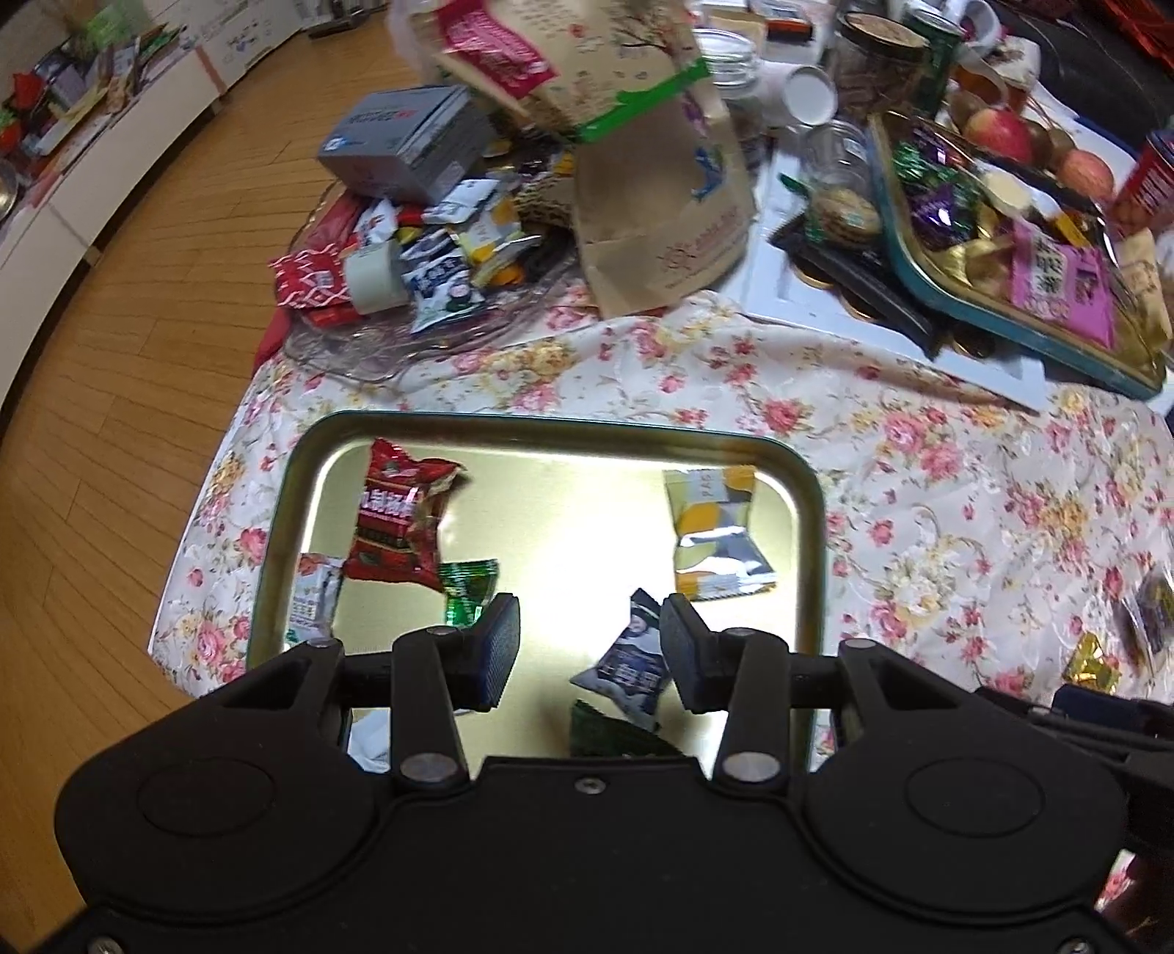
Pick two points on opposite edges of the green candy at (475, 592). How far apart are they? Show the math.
Actual size ≈ 2.6 cm
Endpoints: (445, 595), (495, 591)
Size in the image = √((495 - 445)² + (595 - 591)²) = 50 px
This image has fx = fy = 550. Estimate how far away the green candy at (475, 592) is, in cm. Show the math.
Distance from the camera = focal length × actual size / size in the image = 550 × 2.6 / 50 = 28.6 cm
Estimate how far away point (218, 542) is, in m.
0.299
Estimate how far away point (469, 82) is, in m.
0.218
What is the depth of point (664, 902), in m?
0.041
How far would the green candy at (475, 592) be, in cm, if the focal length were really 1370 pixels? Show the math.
Distance from the camera = focal length × actual size / size in the image = 1370 × 2.6 / 50 = 71.2 cm
